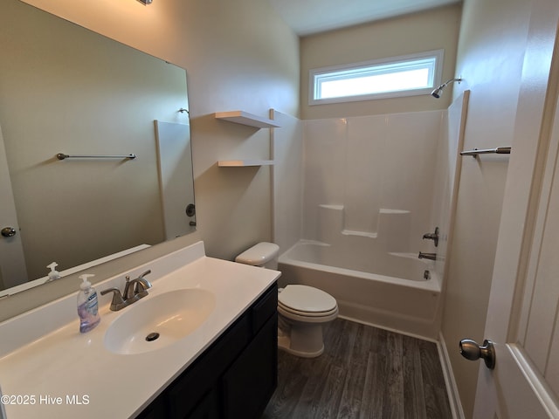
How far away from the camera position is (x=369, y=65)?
8.96 feet

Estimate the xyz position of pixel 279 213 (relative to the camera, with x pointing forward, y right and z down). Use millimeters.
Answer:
(2621, 4, 39)

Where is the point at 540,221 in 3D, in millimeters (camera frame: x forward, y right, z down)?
(500, 492, 22)

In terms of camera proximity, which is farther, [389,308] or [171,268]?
[389,308]

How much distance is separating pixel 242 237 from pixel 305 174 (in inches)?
57.4

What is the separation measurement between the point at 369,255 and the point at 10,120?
115 inches

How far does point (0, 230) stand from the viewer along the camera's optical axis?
812 millimetres

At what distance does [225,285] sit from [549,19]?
51.2 inches

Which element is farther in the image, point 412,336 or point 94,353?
point 412,336

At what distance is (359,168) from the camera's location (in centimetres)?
294

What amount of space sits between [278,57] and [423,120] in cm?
154

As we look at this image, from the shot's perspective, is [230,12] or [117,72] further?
[230,12]

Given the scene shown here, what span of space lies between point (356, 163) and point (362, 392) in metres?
2.13

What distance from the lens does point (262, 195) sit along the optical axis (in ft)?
7.53

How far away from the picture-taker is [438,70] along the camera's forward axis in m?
2.52

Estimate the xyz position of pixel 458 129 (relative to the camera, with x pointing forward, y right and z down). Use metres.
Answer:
(1.88, 1.27, -0.57)

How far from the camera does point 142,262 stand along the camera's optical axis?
4.19 feet

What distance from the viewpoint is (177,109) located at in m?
1.39

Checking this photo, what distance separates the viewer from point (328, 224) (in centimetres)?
312

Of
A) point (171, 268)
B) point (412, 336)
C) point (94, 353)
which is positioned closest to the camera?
point (94, 353)

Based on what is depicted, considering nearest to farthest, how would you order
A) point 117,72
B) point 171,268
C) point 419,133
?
1. point 117,72
2. point 171,268
3. point 419,133

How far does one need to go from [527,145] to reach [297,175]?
253cm

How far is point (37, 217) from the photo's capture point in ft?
2.98
